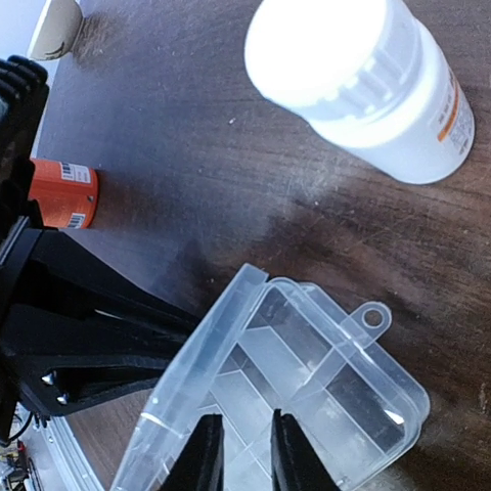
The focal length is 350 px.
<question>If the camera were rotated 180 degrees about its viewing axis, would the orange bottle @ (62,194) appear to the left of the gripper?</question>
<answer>no</answer>
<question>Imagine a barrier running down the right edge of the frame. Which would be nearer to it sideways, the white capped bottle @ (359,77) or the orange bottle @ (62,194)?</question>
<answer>the white capped bottle</answer>
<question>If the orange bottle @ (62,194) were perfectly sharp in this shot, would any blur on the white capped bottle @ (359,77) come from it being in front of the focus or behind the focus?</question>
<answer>in front of the focus</answer>
